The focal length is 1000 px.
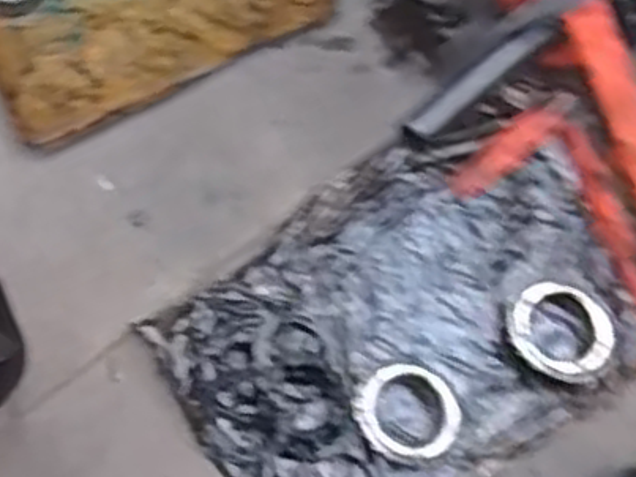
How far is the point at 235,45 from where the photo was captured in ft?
5.309

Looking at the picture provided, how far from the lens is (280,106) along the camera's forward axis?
1603 mm

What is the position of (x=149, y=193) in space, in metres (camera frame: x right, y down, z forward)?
(-0.256, -0.066, 1.527)

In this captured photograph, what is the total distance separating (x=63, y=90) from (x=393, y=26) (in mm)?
561

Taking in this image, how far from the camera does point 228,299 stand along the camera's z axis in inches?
58.67

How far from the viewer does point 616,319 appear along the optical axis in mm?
1573

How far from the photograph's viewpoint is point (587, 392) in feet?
5.056

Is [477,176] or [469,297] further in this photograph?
[469,297]

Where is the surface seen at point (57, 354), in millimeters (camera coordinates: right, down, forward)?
(-369, 170, 1419)

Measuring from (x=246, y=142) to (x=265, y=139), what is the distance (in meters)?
0.029

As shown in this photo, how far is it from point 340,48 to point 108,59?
1.245 ft

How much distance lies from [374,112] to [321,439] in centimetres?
50.7

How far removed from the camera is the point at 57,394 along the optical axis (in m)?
1.407

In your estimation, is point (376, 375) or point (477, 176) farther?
point (376, 375)

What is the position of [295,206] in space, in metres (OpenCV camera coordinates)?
(-0.037, -0.049, 1.557)

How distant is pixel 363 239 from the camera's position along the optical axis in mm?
1560

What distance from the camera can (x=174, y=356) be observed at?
1.440 m

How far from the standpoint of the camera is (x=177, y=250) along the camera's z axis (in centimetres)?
150.5

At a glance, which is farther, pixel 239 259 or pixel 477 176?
pixel 239 259

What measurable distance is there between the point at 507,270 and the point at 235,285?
38.9 centimetres

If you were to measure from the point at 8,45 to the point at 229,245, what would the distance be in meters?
0.480
